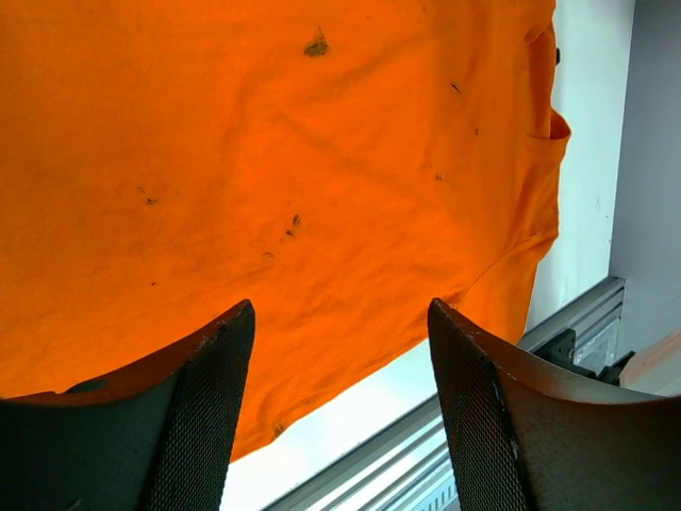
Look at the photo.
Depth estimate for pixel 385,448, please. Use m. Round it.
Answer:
about 0.39 meters
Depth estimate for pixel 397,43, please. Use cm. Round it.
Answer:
about 31 centimeters
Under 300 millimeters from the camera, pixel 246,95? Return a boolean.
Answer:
true
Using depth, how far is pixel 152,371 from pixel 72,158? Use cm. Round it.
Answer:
about 16 centimeters
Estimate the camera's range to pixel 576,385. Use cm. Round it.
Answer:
about 7 centimeters
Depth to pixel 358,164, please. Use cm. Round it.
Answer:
about 31 centimeters
